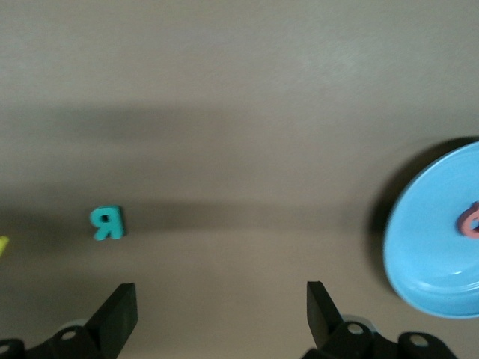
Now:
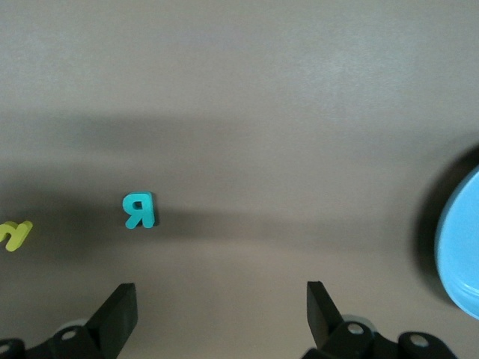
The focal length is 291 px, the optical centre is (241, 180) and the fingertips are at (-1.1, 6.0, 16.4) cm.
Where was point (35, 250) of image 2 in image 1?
[13, 263]
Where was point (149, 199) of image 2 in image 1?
[117, 212]
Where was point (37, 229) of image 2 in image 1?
[13, 243]
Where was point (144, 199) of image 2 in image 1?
[111, 212]
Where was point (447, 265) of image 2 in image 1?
[394, 259]
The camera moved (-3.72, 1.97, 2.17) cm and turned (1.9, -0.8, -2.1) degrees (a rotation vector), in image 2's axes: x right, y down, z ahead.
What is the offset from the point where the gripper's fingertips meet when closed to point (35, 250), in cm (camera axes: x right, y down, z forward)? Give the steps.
In image 1: (13, 263)
Lens distortion: small
Corrected for the turn = (13, 263) rotated by (-1.9, 0.8, 2.1) degrees = (14, 264)
Shift in x = 14 − 35 = -21 px
Pixels from centre = 14 − 241 = -227 px
Depth = (focal length × move right − pixels from centre × move ahead) ÷ shift = (291 × (-3.72) − (-227) × 2.17) ÷ (-21) = (-1082.52 − (-492.59)) ÷ (-21) = -589.93 ÷ (-21) = 28.1 cm
Right of the camera ≈ -20.2 cm
Down from the camera ≈ 6.9 cm
From the fingertips = (right, down, depth) − fingertips = (-20.2, 6.9, 28.1) − (-1.1, 6.0, 16.4) = (-19.1, 0.9, 11.7) cm
Between the fingers? no
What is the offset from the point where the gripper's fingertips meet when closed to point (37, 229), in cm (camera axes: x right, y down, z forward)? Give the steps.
In image 1: (13, 243)
Lens distortion: small
Corrected for the turn = (13, 243) rotated by (-1.9, 0.8, 2.1) degrees = (16, 244)
Shift in x = 16 − 37 = -21 px
Pixels from centre = 16 − 241 = -225 px
Depth = (focal length × move right − pixels from centre × move ahead) ÷ shift = (291 × (-3.72) − (-225) × 2.17) ÷ (-21) = (-1082.52 − (-488.25)) ÷ (-21) = -594.27 ÷ (-21) = 28.3 cm
Right of the camera ≈ -20.2 cm
Down from the camera ≈ 4.9 cm
From the fingertips = (right, down, depth) − fingertips = (-20.2, 4.9, 28.3) − (-1.1, 6.0, 16.4) = (-19.1, -1.1, 11.9) cm
Between the fingers? no
